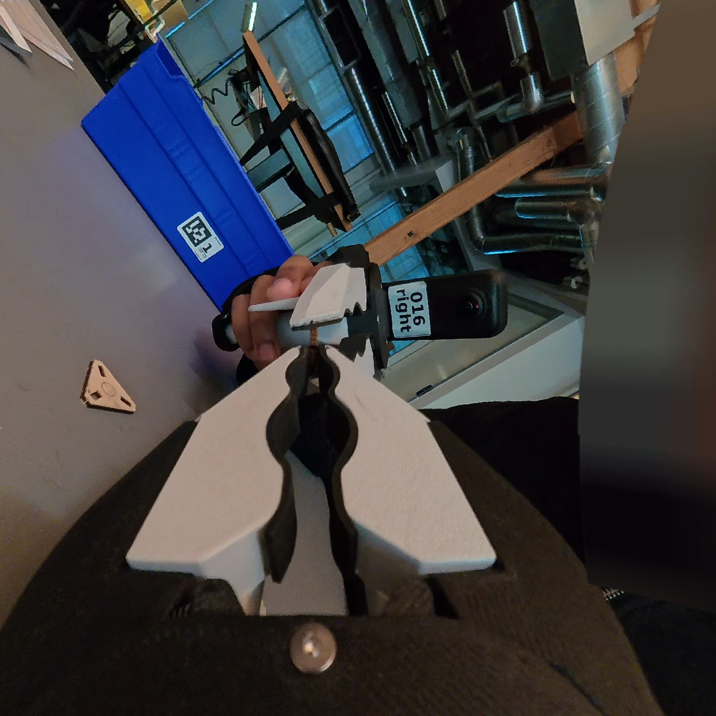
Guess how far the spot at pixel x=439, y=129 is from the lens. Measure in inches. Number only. 176.4
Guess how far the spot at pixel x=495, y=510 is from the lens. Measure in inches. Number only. 2.9
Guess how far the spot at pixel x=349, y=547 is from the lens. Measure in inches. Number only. 2.9
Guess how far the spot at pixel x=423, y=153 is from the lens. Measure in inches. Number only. 203.7
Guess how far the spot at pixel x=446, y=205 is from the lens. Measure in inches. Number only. 115.1
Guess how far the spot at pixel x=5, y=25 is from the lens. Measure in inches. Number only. 11.1
